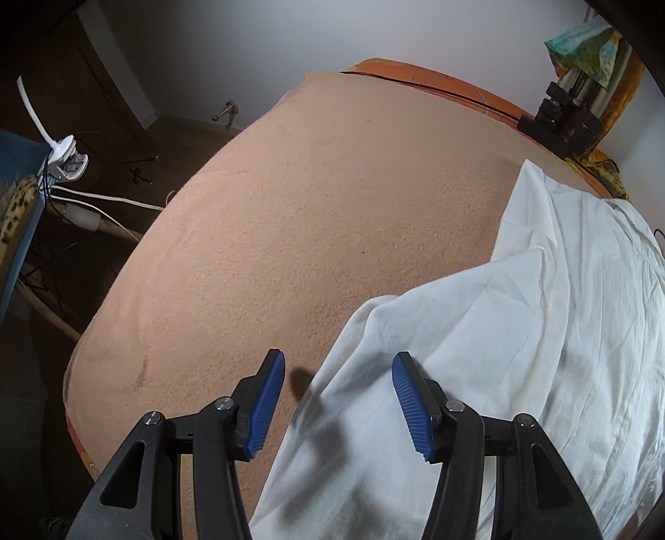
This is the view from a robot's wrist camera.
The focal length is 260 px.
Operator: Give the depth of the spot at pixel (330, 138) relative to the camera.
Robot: 192 mm.
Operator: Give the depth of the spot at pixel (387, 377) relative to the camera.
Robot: 117 mm.
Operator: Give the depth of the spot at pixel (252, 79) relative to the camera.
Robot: 456 mm.
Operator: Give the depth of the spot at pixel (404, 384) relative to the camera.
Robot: 95 mm.
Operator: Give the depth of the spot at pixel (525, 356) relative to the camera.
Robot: 106 mm.
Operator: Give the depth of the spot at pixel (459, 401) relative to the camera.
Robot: 72 mm.
